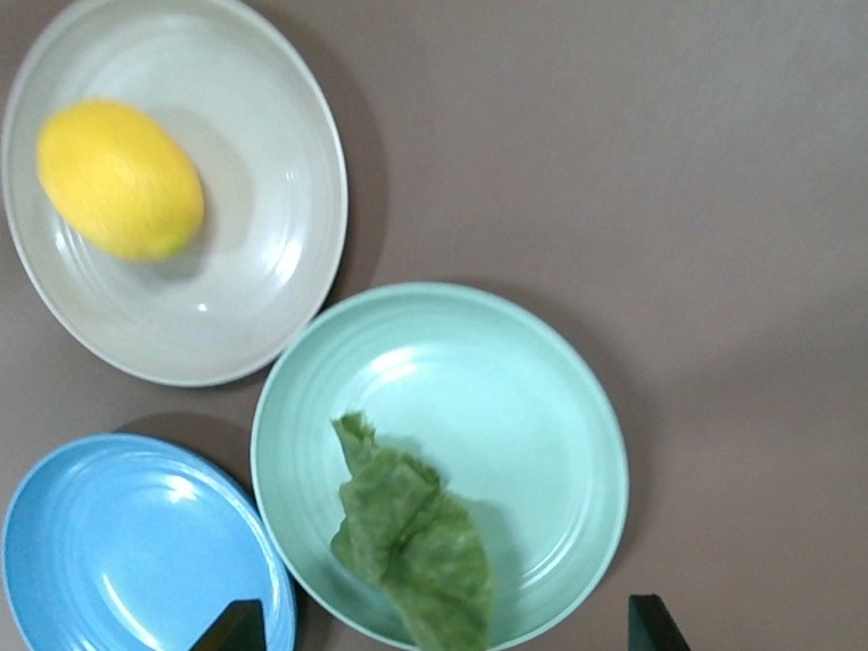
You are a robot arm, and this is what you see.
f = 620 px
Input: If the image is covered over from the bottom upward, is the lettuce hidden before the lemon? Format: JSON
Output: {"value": "yes"}
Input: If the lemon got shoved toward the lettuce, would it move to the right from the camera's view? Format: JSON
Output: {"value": "yes"}
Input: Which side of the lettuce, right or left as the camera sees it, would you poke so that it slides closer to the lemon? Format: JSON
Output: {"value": "right"}
